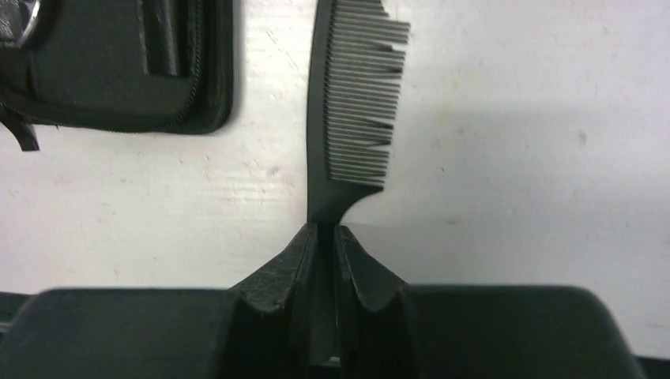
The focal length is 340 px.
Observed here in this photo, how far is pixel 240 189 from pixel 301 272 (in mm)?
74

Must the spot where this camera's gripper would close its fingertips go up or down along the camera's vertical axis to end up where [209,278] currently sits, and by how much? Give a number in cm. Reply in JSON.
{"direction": "down", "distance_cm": 2.6}

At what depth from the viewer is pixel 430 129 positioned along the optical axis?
136mm

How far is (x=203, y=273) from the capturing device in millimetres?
168

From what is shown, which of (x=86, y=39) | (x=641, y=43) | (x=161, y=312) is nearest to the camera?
(x=161, y=312)

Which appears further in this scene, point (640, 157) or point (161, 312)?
point (640, 157)

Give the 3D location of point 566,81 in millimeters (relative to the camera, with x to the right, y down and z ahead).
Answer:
(87, -40, 125)

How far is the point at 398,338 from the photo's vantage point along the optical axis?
40 mm

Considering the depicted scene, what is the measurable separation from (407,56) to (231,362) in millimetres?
123

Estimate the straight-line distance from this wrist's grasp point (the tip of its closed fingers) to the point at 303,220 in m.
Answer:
0.012

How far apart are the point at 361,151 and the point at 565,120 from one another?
0.078 m

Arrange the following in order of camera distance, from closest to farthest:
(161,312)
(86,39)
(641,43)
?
(161,312) → (641,43) → (86,39)

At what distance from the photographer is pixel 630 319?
144 millimetres

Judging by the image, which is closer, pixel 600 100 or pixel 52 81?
pixel 600 100

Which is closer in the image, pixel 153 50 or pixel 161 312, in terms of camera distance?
pixel 161 312

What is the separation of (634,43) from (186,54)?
165 millimetres

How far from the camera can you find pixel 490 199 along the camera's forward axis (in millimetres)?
140

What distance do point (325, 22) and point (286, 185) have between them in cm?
6.8

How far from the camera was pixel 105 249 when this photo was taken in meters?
0.173

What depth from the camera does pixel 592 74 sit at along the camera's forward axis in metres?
0.124

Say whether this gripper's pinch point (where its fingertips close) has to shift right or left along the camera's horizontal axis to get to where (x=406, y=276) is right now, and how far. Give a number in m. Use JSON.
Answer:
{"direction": "right", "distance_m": 0.036}

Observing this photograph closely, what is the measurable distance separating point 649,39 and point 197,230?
194mm

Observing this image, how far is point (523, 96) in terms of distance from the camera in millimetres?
129

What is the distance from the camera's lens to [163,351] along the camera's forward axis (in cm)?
3.0

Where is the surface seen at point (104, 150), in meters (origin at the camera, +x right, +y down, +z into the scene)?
(-0.107, -0.018, 0.159)

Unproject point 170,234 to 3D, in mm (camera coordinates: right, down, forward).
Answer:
(-78, 22, 165)

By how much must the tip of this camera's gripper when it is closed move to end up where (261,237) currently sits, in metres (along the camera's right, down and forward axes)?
(-0.030, 0.004, 0.009)
